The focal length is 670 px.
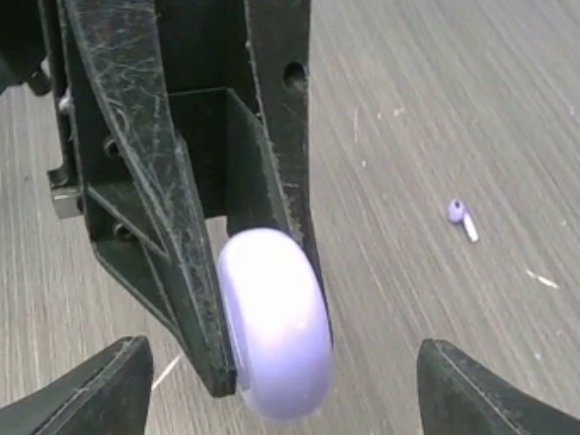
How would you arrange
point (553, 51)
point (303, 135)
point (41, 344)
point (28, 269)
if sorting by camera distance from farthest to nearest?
point (553, 51), point (28, 269), point (41, 344), point (303, 135)

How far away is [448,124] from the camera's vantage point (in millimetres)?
555

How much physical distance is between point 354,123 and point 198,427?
0.281 meters

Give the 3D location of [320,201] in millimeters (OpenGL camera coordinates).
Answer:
(23, 11, -504)

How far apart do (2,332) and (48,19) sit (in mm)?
302

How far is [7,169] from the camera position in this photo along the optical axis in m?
0.526

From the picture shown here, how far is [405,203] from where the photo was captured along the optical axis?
1.650ft

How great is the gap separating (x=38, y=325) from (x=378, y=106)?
1.047 feet

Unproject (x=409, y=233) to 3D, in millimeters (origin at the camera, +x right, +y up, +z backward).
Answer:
(86, -12, -486)

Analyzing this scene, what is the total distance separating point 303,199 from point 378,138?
368mm

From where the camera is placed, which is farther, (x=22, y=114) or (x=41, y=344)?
(x=22, y=114)

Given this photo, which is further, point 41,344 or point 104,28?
point 41,344

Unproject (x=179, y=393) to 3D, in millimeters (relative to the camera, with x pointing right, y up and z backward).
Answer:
(-69, -110, -409)

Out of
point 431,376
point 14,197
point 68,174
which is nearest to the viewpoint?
point 431,376

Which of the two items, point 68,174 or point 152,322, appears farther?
point 152,322

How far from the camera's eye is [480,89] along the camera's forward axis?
0.582m

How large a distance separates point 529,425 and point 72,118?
0.153m

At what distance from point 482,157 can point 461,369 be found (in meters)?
0.438

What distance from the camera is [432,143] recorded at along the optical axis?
541 mm

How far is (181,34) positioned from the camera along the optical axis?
7.85 inches

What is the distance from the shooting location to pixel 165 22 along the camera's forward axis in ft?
0.642

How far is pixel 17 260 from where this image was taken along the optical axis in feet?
1.549

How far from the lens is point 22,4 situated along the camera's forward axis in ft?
0.937
